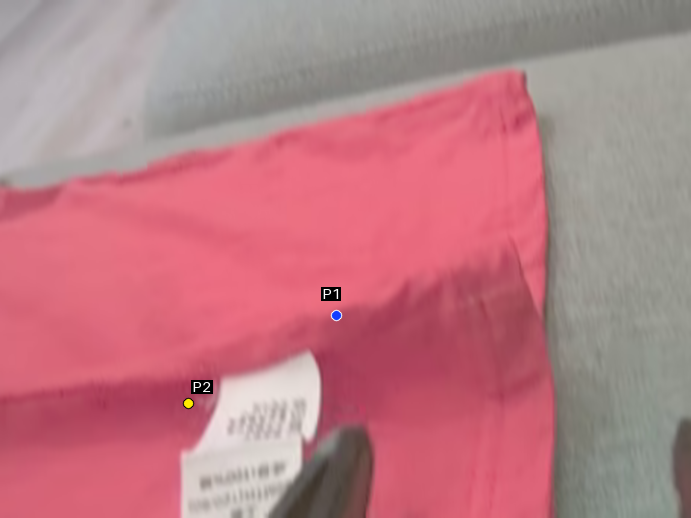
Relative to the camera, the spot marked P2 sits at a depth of 20.3 cm.
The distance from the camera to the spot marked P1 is 17.6 cm.
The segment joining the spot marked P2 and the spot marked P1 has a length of 5.2 cm.
